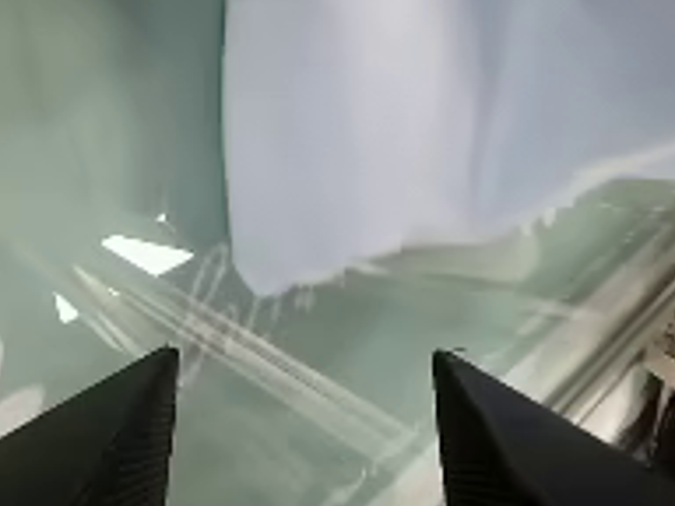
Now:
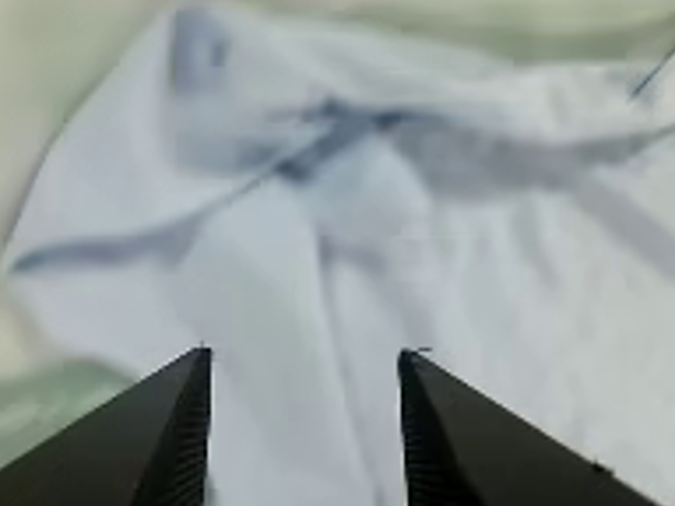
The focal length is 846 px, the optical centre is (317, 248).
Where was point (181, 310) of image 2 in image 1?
out of view
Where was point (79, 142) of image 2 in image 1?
out of view
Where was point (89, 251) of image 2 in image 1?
out of view
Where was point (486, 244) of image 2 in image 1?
out of view
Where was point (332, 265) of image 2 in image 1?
out of view
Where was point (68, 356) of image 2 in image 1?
out of view
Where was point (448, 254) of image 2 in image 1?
out of view
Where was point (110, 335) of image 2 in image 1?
out of view
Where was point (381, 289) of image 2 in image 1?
out of view
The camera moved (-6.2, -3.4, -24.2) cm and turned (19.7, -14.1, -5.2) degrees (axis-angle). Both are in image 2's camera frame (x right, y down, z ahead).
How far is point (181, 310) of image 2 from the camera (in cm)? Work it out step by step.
Match in image 1: out of view, so can't triangulate
Depth: about 36.6 cm
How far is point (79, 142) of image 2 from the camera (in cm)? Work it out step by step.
Match in image 1: out of view, so can't triangulate
Depth: about 33.6 cm
